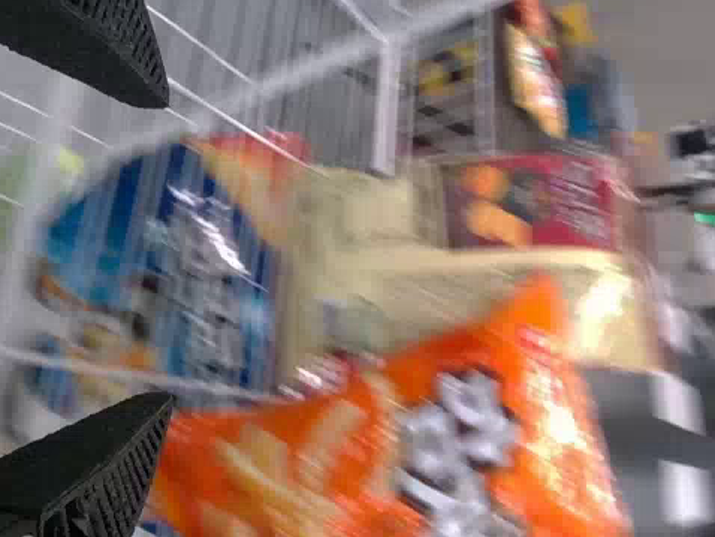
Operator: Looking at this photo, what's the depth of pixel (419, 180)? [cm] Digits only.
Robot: 36.2
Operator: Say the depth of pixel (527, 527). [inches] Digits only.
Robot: 11.0
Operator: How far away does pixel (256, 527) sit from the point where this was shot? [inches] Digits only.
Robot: 11.1
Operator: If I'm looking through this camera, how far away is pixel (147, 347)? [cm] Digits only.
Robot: 41.2
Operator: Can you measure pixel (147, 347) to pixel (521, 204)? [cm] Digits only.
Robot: 26.5
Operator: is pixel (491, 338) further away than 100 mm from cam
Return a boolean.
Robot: True
